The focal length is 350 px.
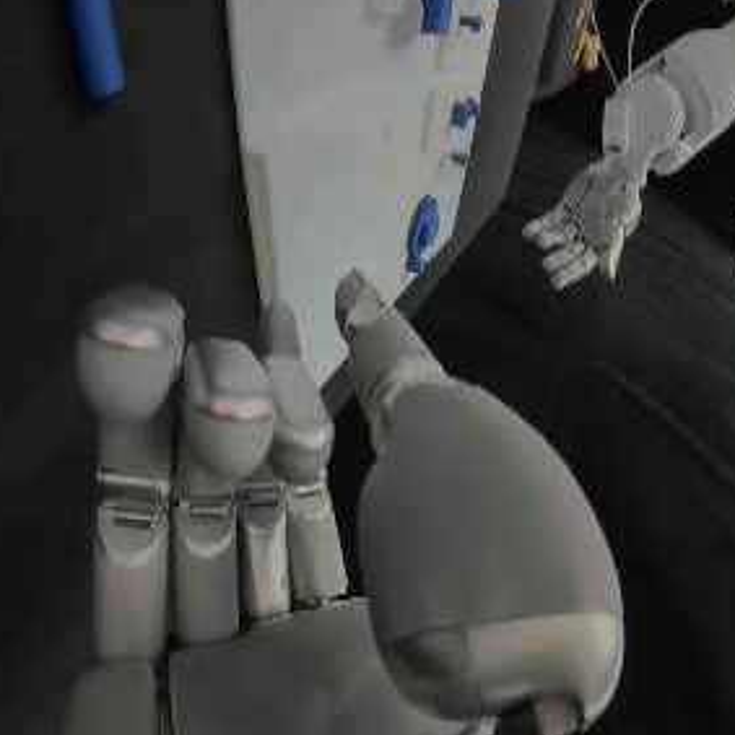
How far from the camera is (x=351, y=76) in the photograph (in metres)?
0.202

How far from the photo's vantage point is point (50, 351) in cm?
11.2

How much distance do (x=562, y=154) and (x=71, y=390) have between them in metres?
2.792

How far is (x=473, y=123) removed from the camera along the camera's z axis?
419 millimetres

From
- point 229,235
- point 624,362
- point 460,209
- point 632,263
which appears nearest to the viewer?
point 229,235

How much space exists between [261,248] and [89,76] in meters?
0.126

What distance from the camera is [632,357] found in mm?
1083

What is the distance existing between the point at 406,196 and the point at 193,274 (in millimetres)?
237

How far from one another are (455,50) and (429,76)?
51 millimetres

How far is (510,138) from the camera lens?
64.8cm

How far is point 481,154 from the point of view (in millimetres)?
528

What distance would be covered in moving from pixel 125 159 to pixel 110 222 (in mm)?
22

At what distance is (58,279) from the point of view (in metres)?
0.106

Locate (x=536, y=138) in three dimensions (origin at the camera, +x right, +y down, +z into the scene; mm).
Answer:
(1230, -1341, 2207)

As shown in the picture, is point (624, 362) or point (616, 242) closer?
point (616, 242)

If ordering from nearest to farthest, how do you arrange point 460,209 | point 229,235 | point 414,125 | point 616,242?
point 229,235 → point 414,125 → point 616,242 → point 460,209

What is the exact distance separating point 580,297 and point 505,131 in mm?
845

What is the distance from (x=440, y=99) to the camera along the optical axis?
312 millimetres

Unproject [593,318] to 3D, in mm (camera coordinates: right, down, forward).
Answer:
(840, -159, 1153)

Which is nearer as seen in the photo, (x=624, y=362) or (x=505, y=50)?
(x=505, y=50)

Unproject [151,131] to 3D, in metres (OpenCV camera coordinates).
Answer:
(-0.089, -0.082, 0.118)

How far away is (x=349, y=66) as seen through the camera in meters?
0.196

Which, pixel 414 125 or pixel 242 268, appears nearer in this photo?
pixel 242 268
